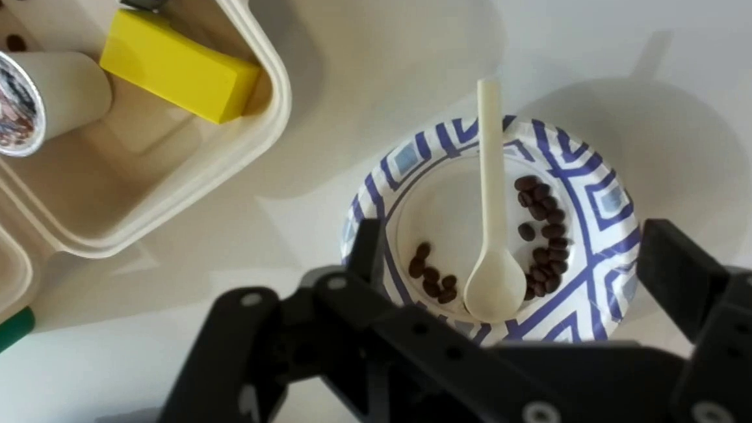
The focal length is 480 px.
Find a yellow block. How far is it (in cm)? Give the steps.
Position in the image: (176, 68)
Edges: (162, 98), (191, 39)
Size in pixels = sqrt((191 - 162)**2 + (98 - 39)**2) = 66 px
True size ~ 3.1 cm
Depth = focal length * true size / size in pixels = 480 * 3.1 / 66 = 22.5 cm
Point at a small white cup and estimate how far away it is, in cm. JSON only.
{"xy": [74, 88], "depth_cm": 23.1}
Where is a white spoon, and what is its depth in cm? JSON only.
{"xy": [492, 207], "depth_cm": 24.1}
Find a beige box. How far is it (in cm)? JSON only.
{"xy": [277, 78], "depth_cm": 21.8}
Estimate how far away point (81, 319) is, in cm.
30.6
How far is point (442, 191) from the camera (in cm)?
26.9
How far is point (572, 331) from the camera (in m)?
0.254
